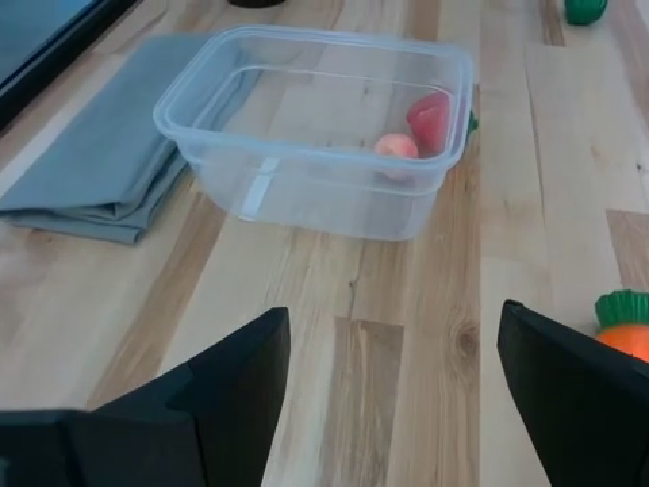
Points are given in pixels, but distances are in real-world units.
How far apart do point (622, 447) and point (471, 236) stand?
0.796 ft

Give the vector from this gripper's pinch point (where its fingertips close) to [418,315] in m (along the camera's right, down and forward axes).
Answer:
(0.040, 0.023, 0.150)

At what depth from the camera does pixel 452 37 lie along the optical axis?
0.459 meters

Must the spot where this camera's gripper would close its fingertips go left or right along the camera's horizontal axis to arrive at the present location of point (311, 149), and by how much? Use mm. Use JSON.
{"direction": "left", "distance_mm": 23}

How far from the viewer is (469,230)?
29.6 cm

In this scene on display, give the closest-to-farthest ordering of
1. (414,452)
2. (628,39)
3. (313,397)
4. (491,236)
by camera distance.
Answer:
(414,452), (313,397), (491,236), (628,39)

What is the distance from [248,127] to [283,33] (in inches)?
3.74

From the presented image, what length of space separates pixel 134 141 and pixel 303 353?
218 mm

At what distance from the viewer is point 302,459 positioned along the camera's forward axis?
0.214 m

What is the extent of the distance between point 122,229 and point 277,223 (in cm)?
10.4

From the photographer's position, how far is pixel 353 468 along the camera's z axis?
0.688ft

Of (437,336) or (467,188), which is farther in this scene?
(467,188)

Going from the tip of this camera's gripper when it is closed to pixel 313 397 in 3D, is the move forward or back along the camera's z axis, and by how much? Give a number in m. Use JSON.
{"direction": "forward", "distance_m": 0.124}

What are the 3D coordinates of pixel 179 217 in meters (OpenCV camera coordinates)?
(-0.103, -0.019, 0.318)

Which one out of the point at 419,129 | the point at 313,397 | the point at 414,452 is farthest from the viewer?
the point at 419,129

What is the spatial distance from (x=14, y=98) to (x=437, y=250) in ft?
1.288

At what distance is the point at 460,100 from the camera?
250mm

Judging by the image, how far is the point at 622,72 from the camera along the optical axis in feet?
1.329

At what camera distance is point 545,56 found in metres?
0.428

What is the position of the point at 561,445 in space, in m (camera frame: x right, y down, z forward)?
(0.043, 0.037, 0.076)

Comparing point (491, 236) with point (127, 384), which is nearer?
point (127, 384)

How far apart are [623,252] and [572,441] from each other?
25.9 cm

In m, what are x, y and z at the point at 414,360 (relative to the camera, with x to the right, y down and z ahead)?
(0.050, 0.065, 0.242)

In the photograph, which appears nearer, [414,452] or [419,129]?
[414,452]

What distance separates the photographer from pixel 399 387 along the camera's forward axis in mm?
233

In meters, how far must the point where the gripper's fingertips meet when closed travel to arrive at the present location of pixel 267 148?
0.147

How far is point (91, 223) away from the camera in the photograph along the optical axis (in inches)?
12.08
